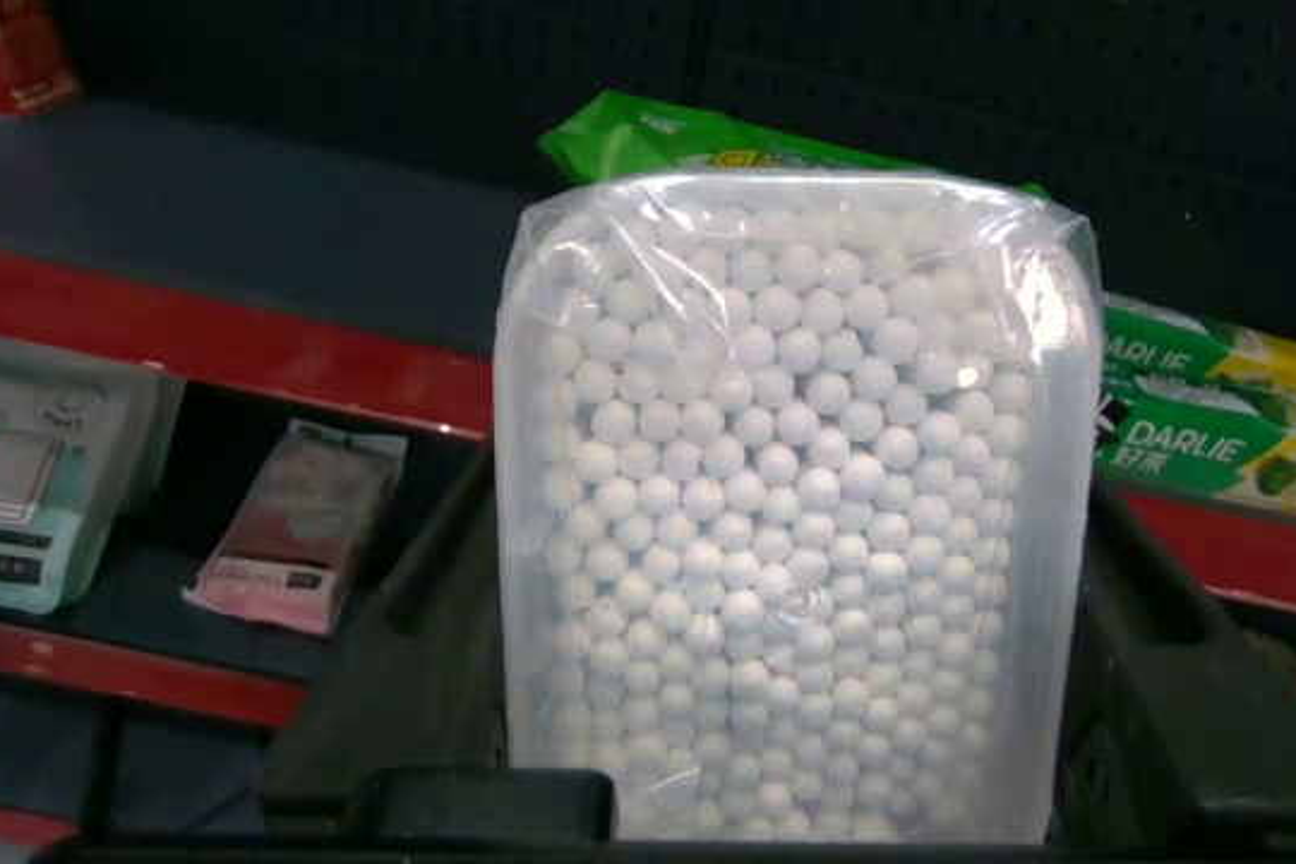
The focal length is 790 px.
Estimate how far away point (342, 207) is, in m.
0.409
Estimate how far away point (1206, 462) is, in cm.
37.1
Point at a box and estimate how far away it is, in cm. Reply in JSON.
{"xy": [1251, 445], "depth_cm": 36.7}
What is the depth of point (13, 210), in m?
0.358
